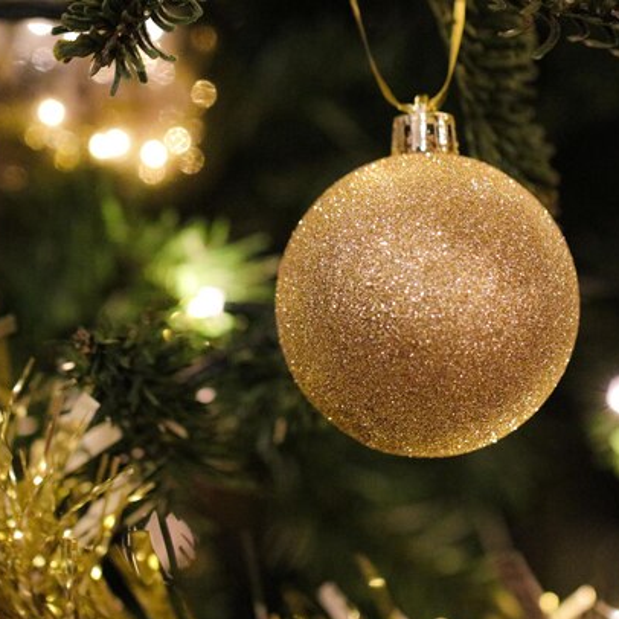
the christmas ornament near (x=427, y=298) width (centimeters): 6
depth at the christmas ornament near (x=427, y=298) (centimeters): 26
